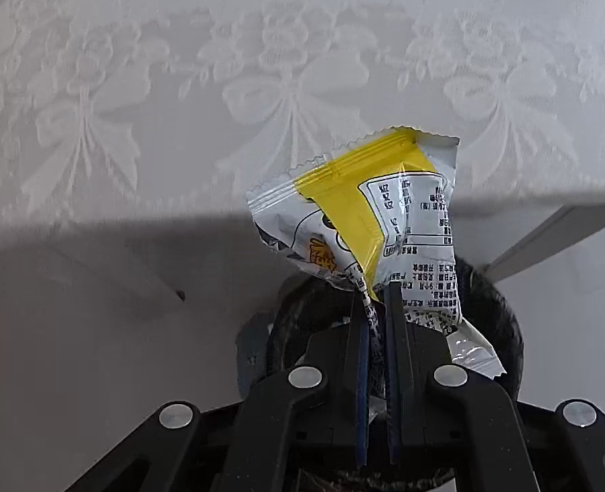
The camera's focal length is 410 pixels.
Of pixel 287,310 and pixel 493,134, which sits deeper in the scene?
pixel 287,310

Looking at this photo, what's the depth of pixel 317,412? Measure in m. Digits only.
0.074

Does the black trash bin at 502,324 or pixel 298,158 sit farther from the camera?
black trash bin at 502,324

